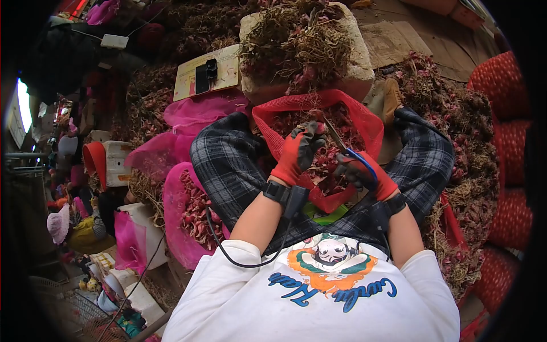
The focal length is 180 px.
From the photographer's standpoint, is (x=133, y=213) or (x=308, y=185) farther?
(x=133, y=213)

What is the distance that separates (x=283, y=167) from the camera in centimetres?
35.5

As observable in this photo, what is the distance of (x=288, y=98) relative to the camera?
1.511 ft

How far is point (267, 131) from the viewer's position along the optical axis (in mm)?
469

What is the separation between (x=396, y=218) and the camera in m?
0.29

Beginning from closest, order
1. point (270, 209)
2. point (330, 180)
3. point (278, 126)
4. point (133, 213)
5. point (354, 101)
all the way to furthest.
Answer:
point (270, 209)
point (354, 101)
point (330, 180)
point (278, 126)
point (133, 213)

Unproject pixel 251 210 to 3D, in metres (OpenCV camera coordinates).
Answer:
(-0.040, 0.088, 0.350)

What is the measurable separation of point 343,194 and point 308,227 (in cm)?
13.0

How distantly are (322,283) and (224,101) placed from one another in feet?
2.42

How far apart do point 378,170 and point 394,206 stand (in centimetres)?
8.6

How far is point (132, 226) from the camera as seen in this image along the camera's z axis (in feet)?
2.57

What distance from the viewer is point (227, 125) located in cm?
54.1

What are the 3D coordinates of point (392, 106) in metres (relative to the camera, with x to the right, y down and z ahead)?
(0.522, -0.264, 0.587)

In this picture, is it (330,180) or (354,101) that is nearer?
(354,101)

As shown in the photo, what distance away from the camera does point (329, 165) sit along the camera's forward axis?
47.3 centimetres

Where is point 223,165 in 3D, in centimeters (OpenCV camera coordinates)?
(-10.4, -0.4, 36.8)

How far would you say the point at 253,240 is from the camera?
1.057ft

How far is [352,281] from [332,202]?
0.26 metres

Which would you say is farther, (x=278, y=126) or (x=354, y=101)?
(x=278, y=126)

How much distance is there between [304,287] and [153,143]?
76.1 centimetres

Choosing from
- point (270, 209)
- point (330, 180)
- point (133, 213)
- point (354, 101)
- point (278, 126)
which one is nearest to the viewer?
point (270, 209)

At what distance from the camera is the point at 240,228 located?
33.7 cm

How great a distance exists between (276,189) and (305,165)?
0.309ft
